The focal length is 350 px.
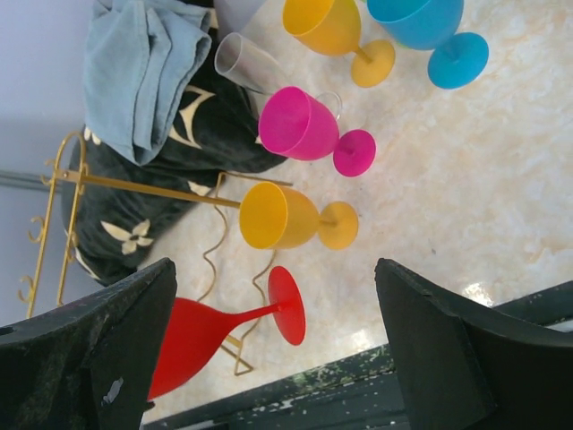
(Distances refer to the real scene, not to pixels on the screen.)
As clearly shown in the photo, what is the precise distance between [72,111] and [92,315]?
0.943 m

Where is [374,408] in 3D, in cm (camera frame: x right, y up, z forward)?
(12.0, -25.9, 47.1)

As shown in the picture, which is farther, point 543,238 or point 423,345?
point 543,238

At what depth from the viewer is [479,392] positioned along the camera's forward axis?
73 millimetres

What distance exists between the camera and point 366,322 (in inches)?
19.61

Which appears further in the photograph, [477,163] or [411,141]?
[411,141]

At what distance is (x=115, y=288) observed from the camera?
0.345 feet

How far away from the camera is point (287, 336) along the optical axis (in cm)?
32.0

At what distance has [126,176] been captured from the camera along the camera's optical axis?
0.704 metres

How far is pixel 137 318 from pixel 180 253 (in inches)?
29.40

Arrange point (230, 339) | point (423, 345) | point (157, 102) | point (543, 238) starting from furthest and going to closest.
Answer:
point (230, 339) → point (157, 102) → point (543, 238) → point (423, 345)

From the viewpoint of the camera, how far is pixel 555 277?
364 millimetres

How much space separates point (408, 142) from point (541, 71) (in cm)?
16.4

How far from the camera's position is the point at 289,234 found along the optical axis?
41.1 centimetres

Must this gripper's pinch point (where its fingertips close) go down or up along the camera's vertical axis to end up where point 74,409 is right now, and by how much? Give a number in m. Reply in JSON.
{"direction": "down", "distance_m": 0.021}

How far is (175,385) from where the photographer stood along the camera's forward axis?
260 mm

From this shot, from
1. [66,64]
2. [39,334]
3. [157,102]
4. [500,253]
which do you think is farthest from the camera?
[66,64]

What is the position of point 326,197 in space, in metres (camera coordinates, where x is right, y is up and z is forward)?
(0.065, 0.033, 0.569)

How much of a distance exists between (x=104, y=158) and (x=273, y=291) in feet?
1.800

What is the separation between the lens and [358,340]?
1.651 ft

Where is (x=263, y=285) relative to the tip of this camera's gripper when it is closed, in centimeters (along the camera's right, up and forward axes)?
(-3.7, -10.2, 48.8)

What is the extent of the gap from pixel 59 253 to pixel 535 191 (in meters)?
1.075

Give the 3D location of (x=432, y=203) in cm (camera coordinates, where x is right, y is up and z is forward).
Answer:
(19.1, 1.8, 45.6)

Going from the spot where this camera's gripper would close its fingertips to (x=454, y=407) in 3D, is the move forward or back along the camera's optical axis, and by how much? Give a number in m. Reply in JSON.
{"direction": "back", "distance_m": 0.066}

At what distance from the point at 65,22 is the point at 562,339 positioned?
86.8 centimetres

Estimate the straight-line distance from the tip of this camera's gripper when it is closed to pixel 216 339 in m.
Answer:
0.162

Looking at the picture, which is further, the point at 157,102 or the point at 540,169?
the point at 157,102
